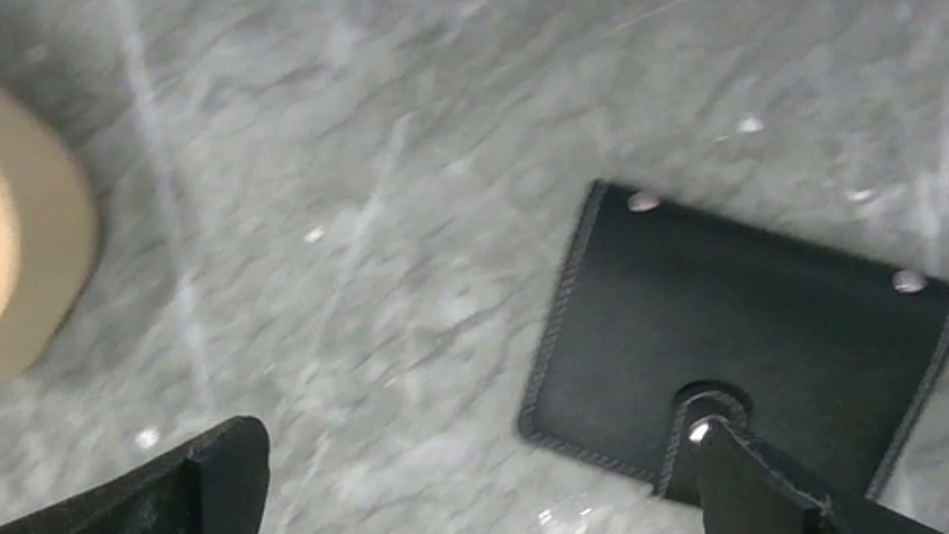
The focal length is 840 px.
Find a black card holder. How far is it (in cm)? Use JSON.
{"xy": [724, 323], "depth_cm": 23.1}
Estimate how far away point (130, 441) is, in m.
0.29
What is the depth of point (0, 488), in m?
0.31
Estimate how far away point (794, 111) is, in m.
0.23
